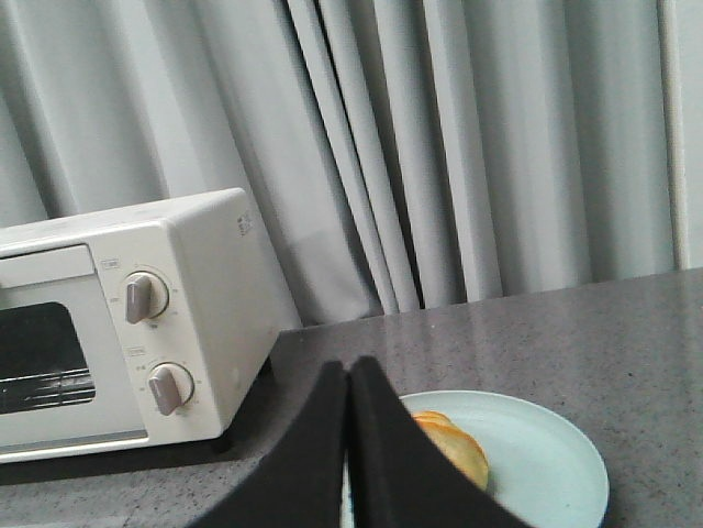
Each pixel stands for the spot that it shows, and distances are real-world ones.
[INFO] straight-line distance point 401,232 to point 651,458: 41.3 centimetres.
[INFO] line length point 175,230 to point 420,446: 36.1 centimetres.
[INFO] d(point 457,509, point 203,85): 69.3 centimetres.
